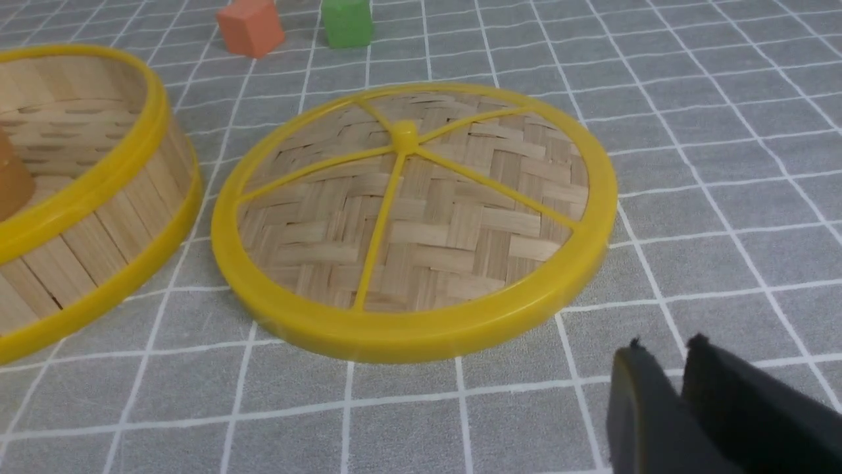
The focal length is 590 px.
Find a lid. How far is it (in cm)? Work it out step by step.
Pixel: (408, 218)
Edges: (212, 244), (616, 202)
Span in the image = √((616 − 212)² + (244 − 202)²) = 406 px
Actual span ≈ 21.2 cm
Distance = focal length × actual span ÷ span in the image = 590 × 21.2 ÷ 406 = 30.8 cm
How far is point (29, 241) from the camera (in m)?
0.269
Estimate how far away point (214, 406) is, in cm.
26.2
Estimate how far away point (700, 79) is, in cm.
42.2
